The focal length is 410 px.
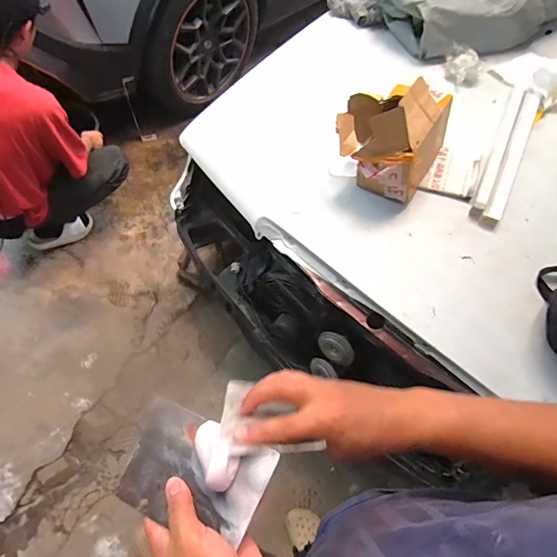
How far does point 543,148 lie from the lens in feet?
3.428

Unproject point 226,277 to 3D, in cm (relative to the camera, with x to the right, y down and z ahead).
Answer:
(-16.1, -0.1, 126.1)

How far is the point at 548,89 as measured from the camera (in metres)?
1.075

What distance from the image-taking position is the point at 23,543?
124.3 centimetres

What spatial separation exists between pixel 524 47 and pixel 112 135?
178.4cm

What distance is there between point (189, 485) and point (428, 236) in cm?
71.8

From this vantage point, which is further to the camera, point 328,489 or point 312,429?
point 328,489

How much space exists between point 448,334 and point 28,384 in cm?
148.3

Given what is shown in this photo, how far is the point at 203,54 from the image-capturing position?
2.161 meters

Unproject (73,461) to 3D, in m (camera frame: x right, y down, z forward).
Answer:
(-0.716, 0.639, 1.376)

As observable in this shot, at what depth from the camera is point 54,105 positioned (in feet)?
4.267

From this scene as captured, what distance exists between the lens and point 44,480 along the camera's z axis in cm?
133.2

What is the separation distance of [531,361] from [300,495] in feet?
3.024

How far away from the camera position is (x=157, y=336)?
1.632m

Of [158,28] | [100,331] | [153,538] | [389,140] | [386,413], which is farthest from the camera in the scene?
[158,28]

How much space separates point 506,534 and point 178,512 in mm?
246

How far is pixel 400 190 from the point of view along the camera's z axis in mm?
905

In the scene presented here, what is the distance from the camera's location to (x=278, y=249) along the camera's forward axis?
95.5 centimetres

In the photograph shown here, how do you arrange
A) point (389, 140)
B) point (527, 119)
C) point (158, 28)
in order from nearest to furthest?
1. point (389, 140)
2. point (527, 119)
3. point (158, 28)

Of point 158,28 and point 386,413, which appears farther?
point 158,28

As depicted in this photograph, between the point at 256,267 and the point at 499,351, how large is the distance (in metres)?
0.660

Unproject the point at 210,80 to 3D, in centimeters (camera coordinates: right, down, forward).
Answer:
(-37.9, -108.6, 230.7)

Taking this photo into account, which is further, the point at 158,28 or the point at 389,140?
the point at 158,28
